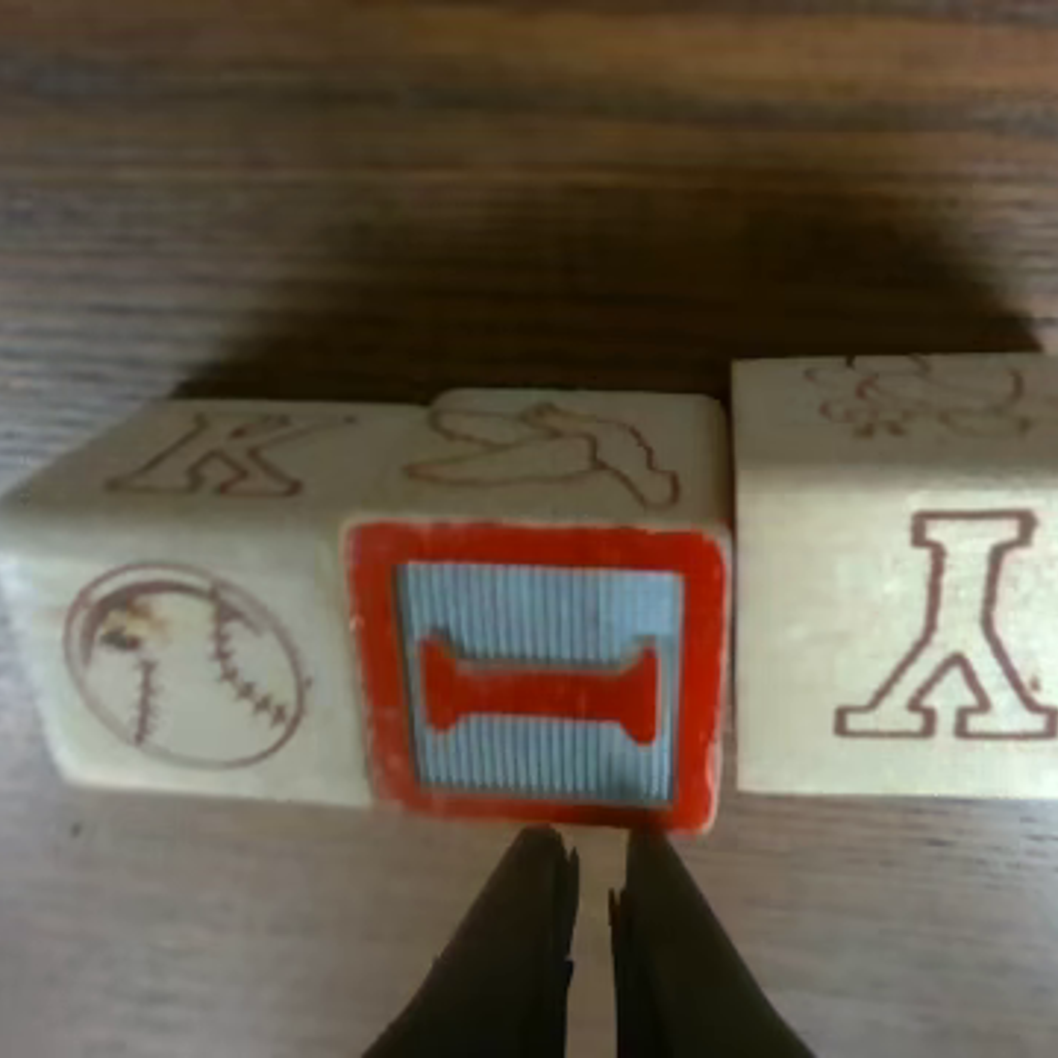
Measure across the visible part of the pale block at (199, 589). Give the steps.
True size ≈ 3.9 cm
Endpoints: (185, 793), (213, 400)
Apparent size = sqrt((213 - 185)^2 + (793 - 400)^2) = 394 px
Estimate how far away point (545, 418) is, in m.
0.090
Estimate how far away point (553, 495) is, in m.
0.073
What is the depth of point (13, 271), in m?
0.098
